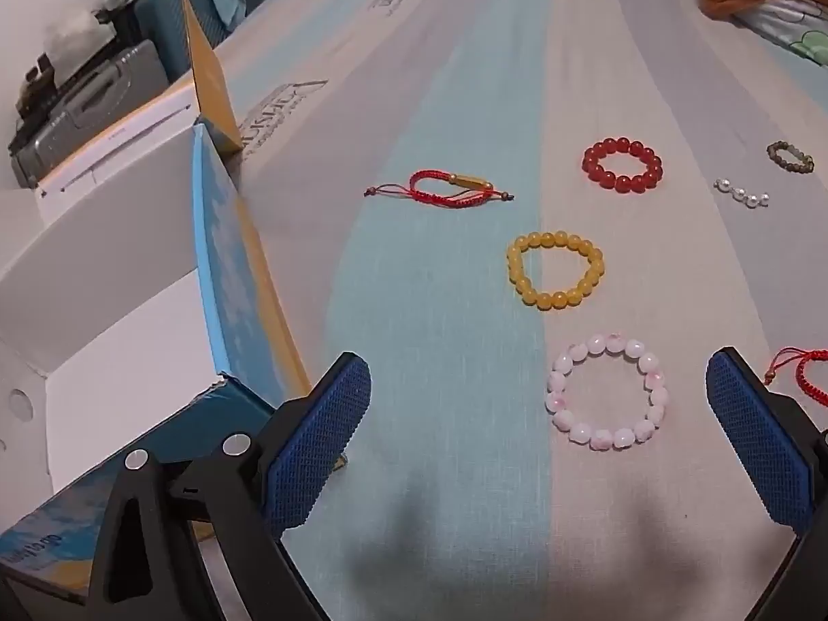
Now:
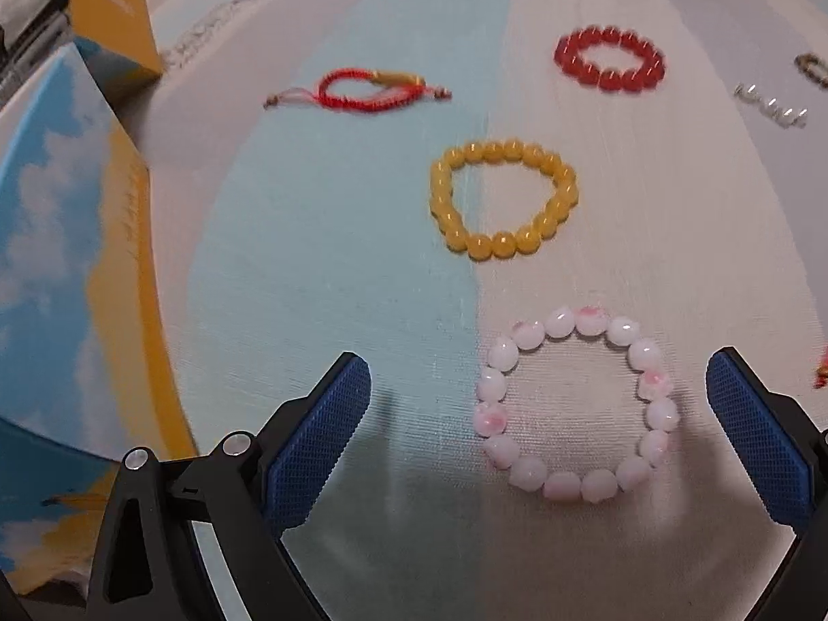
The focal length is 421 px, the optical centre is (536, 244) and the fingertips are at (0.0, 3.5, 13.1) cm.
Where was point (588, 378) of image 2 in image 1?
[614, 377]
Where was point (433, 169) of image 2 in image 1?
[508, 251]
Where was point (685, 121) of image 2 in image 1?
[676, 212]
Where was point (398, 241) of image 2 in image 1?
[489, 298]
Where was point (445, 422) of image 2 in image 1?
[527, 406]
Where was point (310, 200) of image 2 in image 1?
[420, 270]
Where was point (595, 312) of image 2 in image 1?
[617, 337]
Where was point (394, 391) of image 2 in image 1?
[492, 390]
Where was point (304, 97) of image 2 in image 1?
[398, 191]
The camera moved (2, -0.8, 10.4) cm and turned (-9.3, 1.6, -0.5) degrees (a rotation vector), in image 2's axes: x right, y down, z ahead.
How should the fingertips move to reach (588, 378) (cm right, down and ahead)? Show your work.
Match in image 1: (614, 377)
Lens distortion: too large to triangulate
Depth by eye ≈ 14.6 cm
Right of the camera ≈ 1.9 cm
Down from the camera ≈ 4.8 cm
Offset = (right, down, depth) − fingertips = (1.9, 4.8, 14.6) − (0.0, 3.5, 13.1) = (1.9, 1.3, 1.5) cm
Between the fingers? maybe
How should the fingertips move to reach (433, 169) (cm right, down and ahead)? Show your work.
Match in image 1: (508, 251)
Lens distortion: small
Without the rotation = (508, 251) rotated by (9.3, -1.6, 0.5) degrees = (496, 182)
Disparity in x = 496 − 433 = 63 px
Pixels from centre = 496 − 536 = -40 px
Depth = (focal length × move right − pixels from centre × move ahead) / disparity = (421 × 2 − (-40) × 10.4) / 63 = (842 − (-416)) / 63 = 1258 / 63 = 20.0 cm
Right of the camera ≈ -5.1 cm
Down from the camera ≈ -3.7 cm
Offset = (right, down, depth) − fingertips = (-5.1, -3.7, 20.0) − (0.0, 3.5, 13.1) = (-5.1, -7.2, 6.9) cm
Between the fingers? no
